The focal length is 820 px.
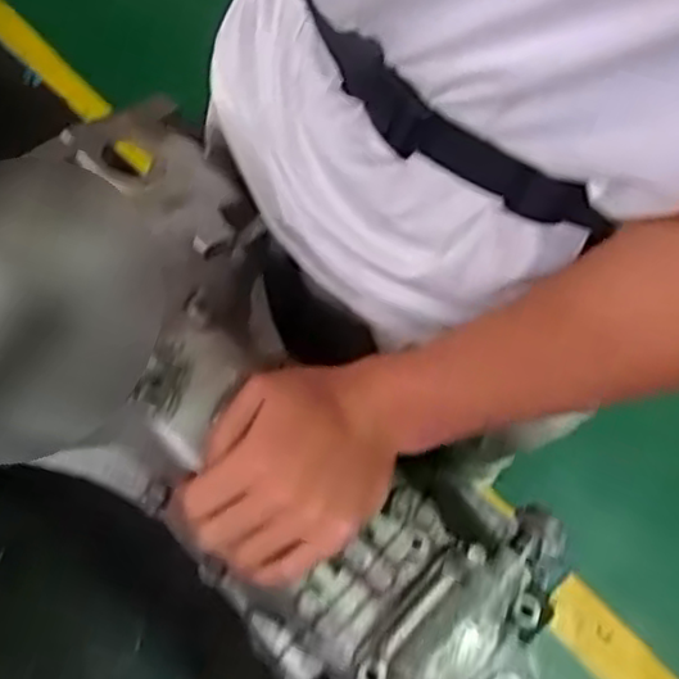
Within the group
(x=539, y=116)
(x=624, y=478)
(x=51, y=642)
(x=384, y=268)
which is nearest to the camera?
(x=539, y=116)

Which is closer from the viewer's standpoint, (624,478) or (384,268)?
(384,268)

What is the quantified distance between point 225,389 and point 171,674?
0.243 metres

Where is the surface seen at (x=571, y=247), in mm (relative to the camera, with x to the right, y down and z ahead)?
(113, -48, 421)

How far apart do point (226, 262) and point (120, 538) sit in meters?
0.256

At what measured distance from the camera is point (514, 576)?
46.5cm

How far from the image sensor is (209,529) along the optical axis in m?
0.445

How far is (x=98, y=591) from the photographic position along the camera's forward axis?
63.5cm

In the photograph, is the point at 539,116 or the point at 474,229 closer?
the point at 539,116

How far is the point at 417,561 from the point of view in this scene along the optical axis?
0.480m

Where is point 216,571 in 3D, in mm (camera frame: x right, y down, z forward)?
(-75, 134, 505)

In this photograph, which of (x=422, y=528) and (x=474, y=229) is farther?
(x=422, y=528)

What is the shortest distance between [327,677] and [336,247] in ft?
0.789

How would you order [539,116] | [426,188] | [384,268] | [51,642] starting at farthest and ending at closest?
[51,642] > [384,268] > [426,188] > [539,116]

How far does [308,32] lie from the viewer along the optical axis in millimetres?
442

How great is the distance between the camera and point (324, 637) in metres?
0.464

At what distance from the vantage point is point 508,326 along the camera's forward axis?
0.391 meters

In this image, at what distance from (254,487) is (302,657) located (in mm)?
107

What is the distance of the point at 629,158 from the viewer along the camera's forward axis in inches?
12.65

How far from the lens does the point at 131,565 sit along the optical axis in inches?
25.17

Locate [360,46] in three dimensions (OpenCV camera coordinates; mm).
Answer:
(11, -153, 414)

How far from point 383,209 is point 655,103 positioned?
176 millimetres

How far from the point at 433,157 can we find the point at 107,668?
440 mm
